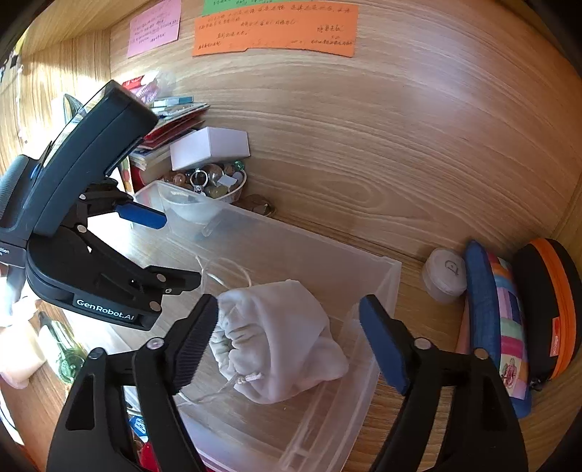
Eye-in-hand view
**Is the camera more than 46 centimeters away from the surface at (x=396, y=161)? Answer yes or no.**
no

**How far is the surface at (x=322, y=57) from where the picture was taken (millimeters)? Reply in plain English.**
In this image, the depth of the surface at (x=322, y=57) is roughly 166 millimeters.

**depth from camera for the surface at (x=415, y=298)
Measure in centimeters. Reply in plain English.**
From the viewpoint of this photo, the surface at (x=415, y=298) is 22.9 centimeters away.

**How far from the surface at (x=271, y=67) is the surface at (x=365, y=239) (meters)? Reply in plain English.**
The 3D distance between the surface at (x=365, y=239) and the surface at (x=271, y=67) comes to 0.239 meters.

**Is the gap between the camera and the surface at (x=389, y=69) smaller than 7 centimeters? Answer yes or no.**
no

